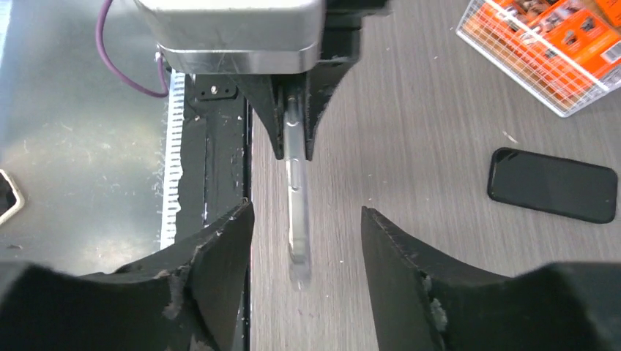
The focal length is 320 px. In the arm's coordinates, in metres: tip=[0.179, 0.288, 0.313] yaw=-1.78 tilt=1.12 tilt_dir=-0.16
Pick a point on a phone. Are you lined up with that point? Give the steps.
Phone: pixel (557, 186)
Where the gripper would land if lowered vertically: (308, 214)
Error right in the image ≈ 0.299 m
Error up in the image ≈ 0.069 m
Image right, in the arm's axes = (cos(yaw), sin(yaw)) = (cos(-1.78), sin(-1.78)) = (-0.208, -0.978)
Image up, in the arm's axes = (-sin(yaw), cos(yaw)) = (0.978, -0.208)
Move = error right * image right + error up * image up = 0.299 * (-0.208, -0.978) + 0.069 * (0.978, -0.208) = (0.005, -0.307) m
Target = tip + move = (0.179, 0.288) + (0.005, -0.307) = (0.184, -0.019) m
Distance to move = sqrt(0.005^2 + (-0.307)^2) = 0.307 m
Lined up (within 0.02 m)? 0.307 >= 0.02, so no
